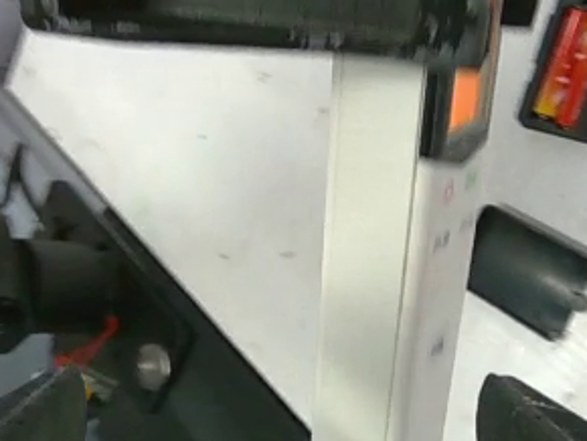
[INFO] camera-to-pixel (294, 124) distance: 45 centimetres
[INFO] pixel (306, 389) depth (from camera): 42 centimetres
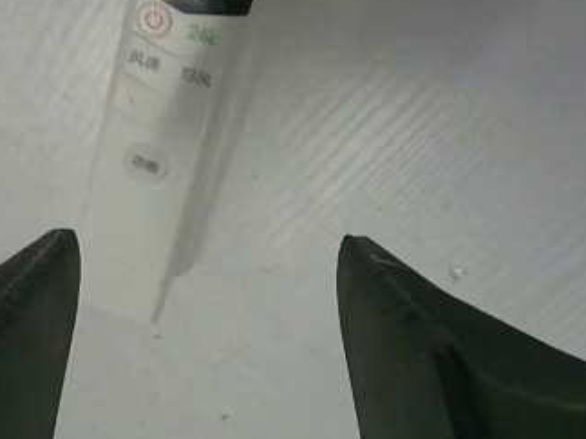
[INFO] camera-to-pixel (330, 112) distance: 20 centimetres
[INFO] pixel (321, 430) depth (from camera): 26 centimetres
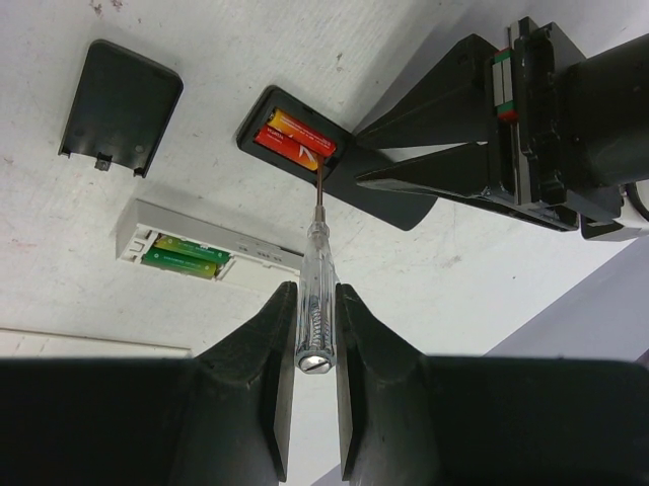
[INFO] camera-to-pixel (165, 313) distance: 29 centimetres
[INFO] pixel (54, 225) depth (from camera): 21 centimetres
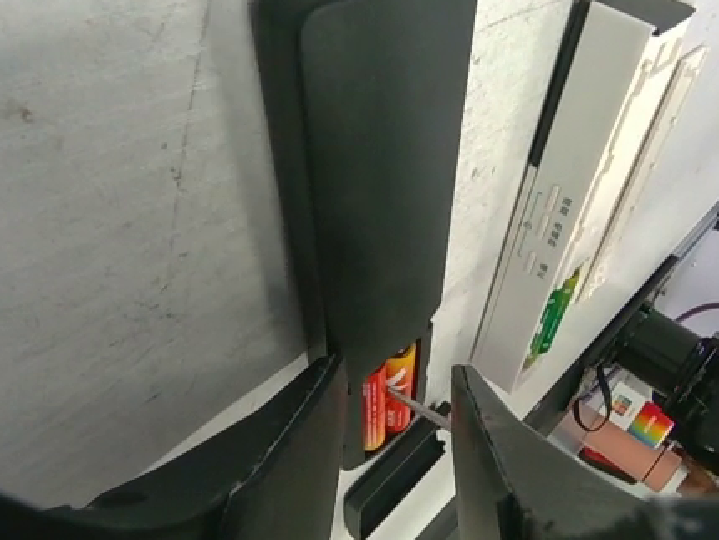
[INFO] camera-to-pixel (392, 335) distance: 16 centimetres
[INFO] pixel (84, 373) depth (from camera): 11 centimetres
